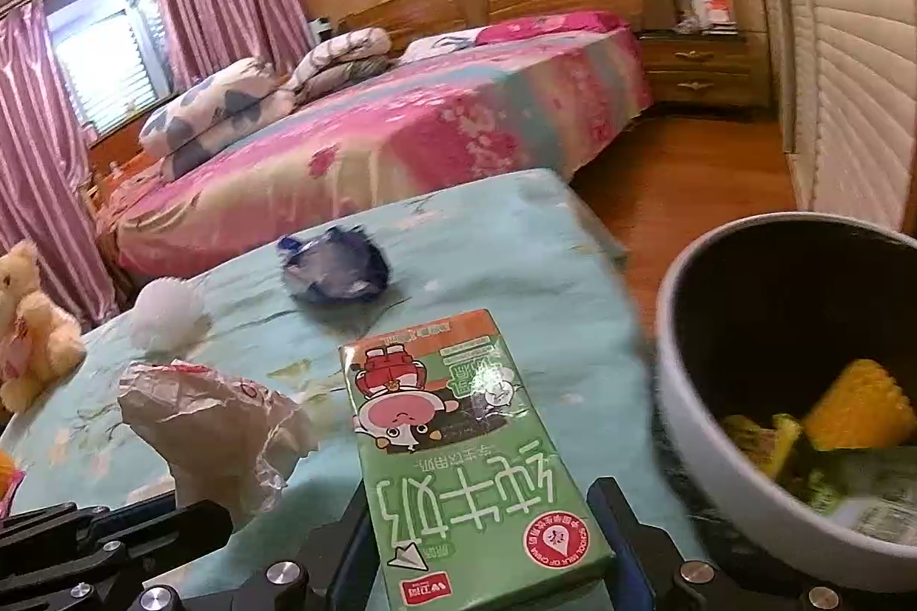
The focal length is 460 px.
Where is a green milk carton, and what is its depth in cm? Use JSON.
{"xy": [485, 529], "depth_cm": 7.9}
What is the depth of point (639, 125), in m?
1.60
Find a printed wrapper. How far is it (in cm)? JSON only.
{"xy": [231, 439], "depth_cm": 12.8}
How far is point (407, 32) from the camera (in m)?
1.98
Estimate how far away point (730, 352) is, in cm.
19.5
